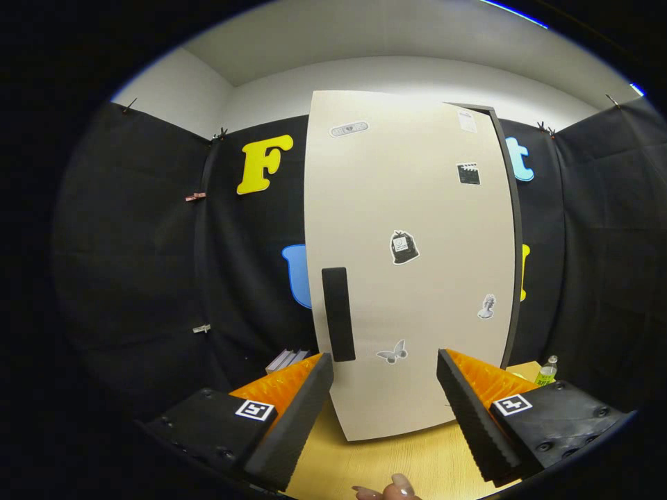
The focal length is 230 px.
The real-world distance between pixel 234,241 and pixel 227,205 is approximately 8 inches.
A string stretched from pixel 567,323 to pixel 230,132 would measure 83 inches.
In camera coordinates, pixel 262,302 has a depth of 34 inches.
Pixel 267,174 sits 36 inches from the camera.
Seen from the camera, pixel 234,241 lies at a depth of 36 inches.
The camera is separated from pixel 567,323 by 24 inches.
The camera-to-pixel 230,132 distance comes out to 40 inches.
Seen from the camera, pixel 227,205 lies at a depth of 37 inches.
